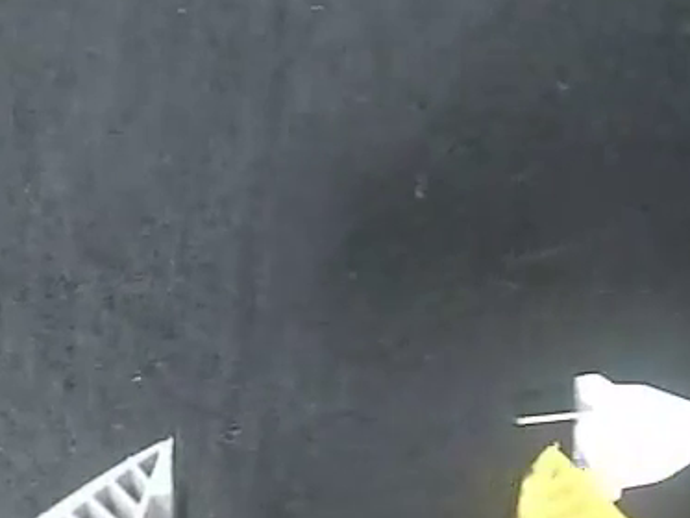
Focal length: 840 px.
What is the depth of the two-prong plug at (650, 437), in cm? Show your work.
True span ≈ 2.0 cm
Endpoints: (643, 486), (659, 389)
Span in pixels = √((659 − 643)² + (486 − 389)²) = 98 px
Depth = focal length × true span / span in pixels = 840 × 2.0 / 98 = 17.1 cm
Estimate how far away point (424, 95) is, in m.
0.148
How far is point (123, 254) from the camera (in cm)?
15.6
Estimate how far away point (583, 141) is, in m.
0.150
